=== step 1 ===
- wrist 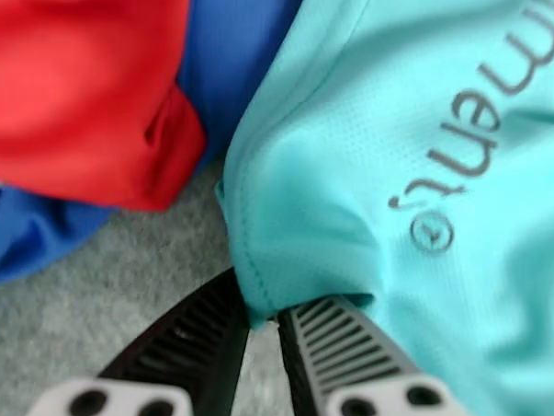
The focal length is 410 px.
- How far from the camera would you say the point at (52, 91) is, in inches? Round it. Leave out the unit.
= 4
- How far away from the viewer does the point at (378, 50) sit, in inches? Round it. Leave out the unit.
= 5
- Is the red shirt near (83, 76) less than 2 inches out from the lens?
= No
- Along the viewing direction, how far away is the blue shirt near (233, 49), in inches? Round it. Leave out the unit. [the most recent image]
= 5
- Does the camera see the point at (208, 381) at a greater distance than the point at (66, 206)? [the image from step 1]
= No
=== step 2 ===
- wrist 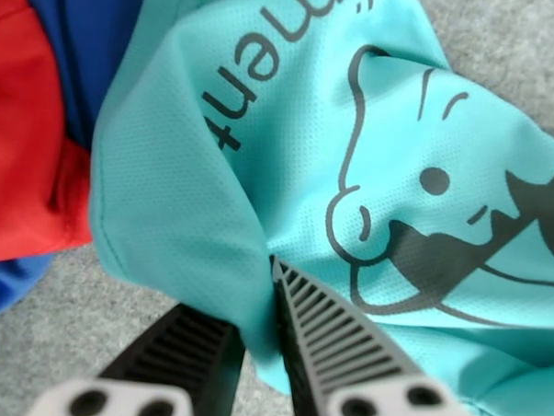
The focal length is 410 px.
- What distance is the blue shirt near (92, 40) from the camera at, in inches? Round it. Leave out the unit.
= 6
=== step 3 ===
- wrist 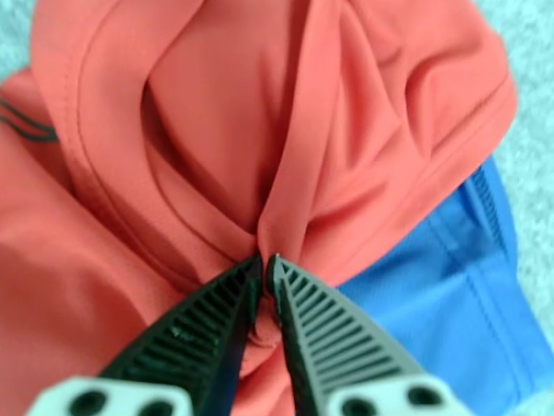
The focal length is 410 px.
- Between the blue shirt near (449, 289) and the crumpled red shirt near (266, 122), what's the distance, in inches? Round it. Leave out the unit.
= 4
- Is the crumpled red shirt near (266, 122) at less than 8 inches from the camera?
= Yes
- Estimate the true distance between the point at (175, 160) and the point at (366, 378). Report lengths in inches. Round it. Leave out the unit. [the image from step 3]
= 3
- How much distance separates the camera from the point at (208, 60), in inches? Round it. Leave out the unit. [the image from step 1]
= 5
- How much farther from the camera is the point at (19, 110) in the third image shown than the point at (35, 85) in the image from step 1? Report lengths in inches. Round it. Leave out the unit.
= 1
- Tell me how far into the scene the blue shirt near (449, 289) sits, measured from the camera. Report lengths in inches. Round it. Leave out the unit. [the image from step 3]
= 6
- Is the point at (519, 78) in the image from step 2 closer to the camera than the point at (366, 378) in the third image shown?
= No
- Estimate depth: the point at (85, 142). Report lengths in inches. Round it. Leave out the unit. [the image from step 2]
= 6
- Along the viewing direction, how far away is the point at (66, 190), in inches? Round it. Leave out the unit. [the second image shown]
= 5
